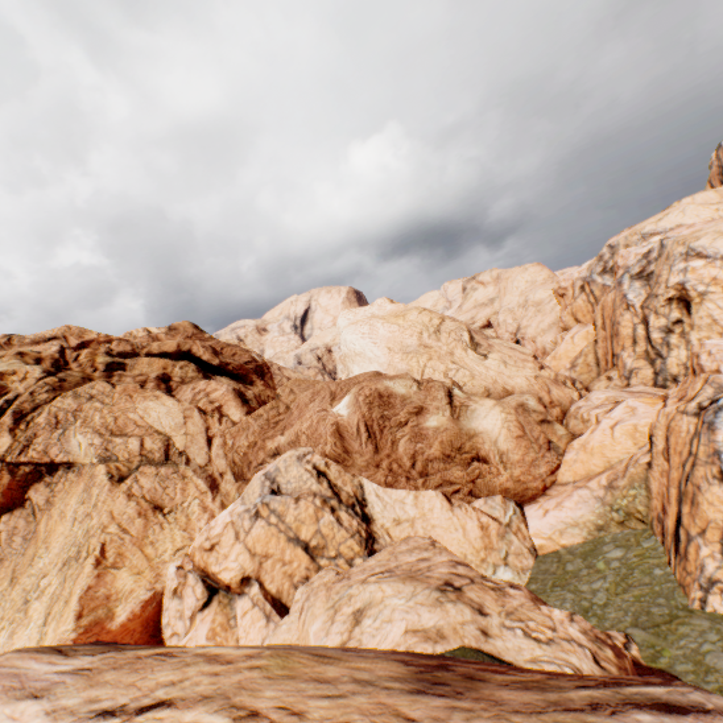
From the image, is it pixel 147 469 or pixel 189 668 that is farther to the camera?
pixel 147 469

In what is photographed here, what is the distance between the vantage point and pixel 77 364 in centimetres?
3676

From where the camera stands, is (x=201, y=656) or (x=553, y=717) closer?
(x=553, y=717)

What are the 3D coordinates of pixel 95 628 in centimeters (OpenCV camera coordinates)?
(-1492, 1497, 2393)

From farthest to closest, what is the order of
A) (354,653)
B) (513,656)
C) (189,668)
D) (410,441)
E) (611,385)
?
(611,385) → (410,441) → (513,656) → (354,653) → (189,668)

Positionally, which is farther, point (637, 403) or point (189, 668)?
point (637, 403)

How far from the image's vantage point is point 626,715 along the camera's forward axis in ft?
7.56

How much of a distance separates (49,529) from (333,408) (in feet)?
65.4

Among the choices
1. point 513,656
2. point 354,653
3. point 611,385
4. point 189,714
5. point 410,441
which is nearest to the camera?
point 189,714

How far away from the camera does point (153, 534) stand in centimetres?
2792

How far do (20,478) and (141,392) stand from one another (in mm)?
9597

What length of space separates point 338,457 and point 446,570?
21.7 metres

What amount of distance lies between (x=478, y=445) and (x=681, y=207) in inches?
1673

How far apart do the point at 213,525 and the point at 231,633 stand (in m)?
5.85

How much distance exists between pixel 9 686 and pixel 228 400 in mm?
38477

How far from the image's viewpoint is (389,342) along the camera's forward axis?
40346mm

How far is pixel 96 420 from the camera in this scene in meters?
31.5

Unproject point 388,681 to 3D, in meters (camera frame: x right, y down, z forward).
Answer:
(0.16, 1.88, 2.54)

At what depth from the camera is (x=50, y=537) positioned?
1068 inches

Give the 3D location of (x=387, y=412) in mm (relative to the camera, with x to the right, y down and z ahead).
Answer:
(1784, 3580, 29855)

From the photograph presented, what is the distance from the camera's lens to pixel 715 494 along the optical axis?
55.9 feet

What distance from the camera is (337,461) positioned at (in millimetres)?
28891

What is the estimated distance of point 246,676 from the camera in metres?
2.48
